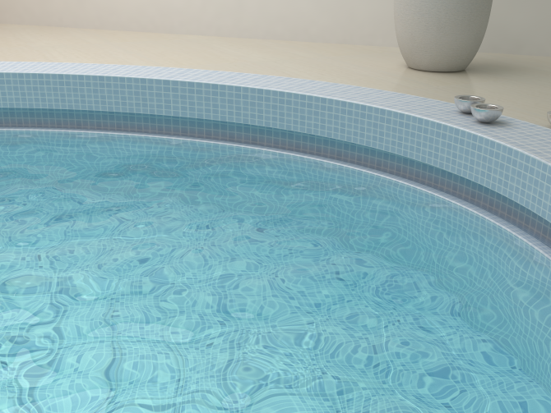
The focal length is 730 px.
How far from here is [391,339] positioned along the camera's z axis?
208cm

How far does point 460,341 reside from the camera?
207 cm

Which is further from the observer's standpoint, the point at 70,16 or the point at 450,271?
the point at 70,16

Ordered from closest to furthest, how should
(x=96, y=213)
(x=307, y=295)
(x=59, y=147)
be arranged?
(x=307, y=295) → (x=96, y=213) → (x=59, y=147)

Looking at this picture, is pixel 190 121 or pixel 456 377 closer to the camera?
pixel 456 377

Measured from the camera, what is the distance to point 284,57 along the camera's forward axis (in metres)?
5.36

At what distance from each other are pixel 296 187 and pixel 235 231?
61 centimetres

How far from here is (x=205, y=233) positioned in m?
2.82

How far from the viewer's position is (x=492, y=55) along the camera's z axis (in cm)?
562

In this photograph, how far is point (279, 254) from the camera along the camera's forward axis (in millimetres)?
2644

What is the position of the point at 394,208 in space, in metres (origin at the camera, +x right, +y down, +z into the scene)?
(0.51, 0.01, 3.10)

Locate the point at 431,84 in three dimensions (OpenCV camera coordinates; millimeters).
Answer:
(951, -747, 4443)

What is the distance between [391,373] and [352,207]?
1.28 m

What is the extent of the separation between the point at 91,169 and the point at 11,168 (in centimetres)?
39

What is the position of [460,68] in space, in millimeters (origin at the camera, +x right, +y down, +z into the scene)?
(1238, -921, 4859)

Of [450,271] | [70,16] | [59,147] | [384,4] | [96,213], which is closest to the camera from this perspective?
[450,271]

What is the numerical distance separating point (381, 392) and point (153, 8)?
5324 mm

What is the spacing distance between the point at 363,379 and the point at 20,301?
1104 millimetres

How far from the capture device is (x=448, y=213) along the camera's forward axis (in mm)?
3057

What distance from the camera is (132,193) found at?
3259mm

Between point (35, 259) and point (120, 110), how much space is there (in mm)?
1741

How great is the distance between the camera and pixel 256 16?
6225mm
